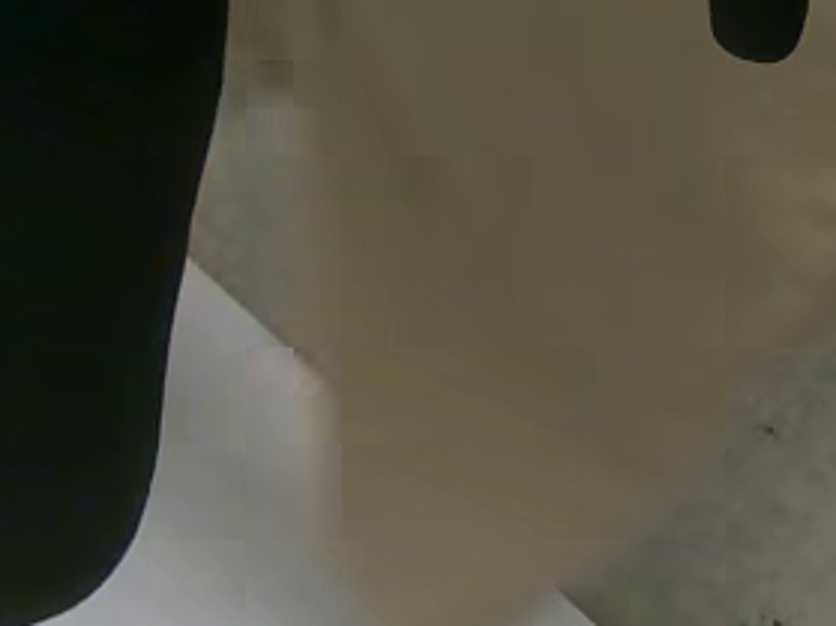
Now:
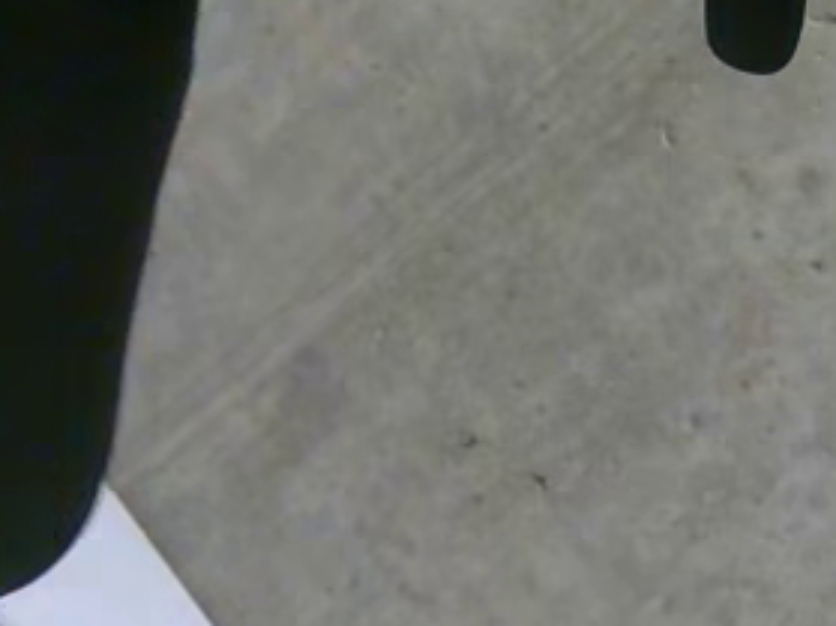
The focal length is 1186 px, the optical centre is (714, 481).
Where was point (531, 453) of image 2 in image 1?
[758, 410]
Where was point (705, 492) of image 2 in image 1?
out of view
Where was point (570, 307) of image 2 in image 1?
[761, 291]
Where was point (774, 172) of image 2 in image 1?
out of view
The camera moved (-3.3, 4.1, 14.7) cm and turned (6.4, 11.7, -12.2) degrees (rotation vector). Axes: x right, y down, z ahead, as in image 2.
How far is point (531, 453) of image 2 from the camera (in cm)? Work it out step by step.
Match in image 1: (758, 410)
Lens distortion: small
Corrected for the turn = (758, 410) rotated by (-6.4, -11.7, 12.2) degrees = (516, 527)
Shift in y = 527 - 453 = 74 px
Pixels from centre = 527 - 481 = 46 px
Depth = (focal length * move down - pixels from centre * move ahead) / shift = (1186 * 4.1 - 46 * 14.7) / 74 = (4862.6 - 676.2) / 74 = 4186.4 / 74 = 56.6 cm
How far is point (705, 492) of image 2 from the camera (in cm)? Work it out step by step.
Match in image 1: out of view, so can't triangulate
Estimated depth ≈ 54.5 cm
